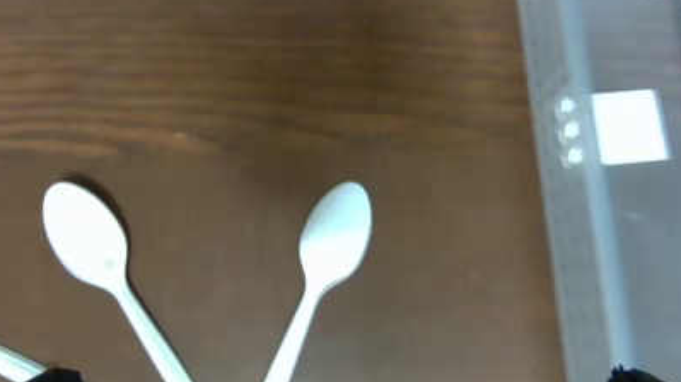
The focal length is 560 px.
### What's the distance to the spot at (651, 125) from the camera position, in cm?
34.1

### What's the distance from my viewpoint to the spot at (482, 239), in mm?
329

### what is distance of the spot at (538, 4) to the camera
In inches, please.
12.5

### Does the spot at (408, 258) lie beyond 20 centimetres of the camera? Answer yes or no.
yes

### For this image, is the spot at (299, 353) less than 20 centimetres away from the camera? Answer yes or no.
no

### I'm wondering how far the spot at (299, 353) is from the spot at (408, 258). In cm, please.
8.4

